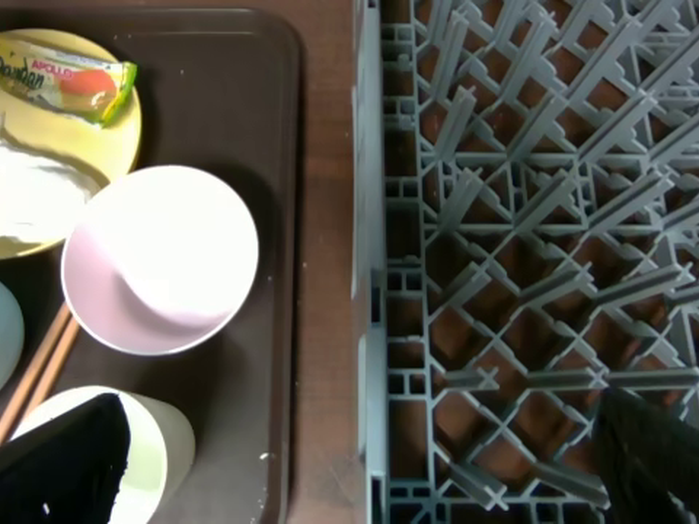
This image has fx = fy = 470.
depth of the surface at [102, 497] 87 millimetres
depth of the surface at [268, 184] 347 millimetres
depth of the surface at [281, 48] 378 millimetres
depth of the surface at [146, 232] 315 millimetres
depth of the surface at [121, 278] 311 millimetres
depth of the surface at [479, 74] 358 millimetres
